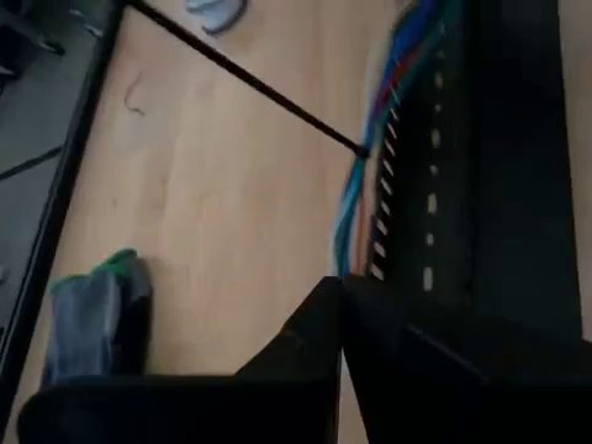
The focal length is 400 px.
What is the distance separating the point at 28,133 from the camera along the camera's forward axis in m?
2.735

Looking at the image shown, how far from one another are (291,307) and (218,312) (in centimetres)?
6.5

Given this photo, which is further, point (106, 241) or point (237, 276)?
point (106, 241)

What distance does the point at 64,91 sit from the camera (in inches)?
106.42

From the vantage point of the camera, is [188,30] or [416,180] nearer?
[416,180]

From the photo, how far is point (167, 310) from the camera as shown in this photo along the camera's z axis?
0.335m

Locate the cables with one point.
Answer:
[357, 185]

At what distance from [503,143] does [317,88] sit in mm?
167

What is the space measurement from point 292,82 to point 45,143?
2716 mm

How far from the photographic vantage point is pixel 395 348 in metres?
0.065

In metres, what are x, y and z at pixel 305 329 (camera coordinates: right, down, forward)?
(0.002, 0.019, 0.068)

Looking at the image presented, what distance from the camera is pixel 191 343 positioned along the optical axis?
0.308 m

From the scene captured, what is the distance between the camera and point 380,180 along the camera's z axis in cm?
26.1

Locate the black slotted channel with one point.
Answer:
(465, 185)

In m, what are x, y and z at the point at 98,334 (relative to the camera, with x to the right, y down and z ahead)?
(-0.149, 0.085, 0.303)

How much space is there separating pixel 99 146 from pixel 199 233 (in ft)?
0.789

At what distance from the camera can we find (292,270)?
28.8cm

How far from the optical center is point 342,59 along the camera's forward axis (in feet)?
1.136

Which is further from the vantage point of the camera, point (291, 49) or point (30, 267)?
point (30, 267)
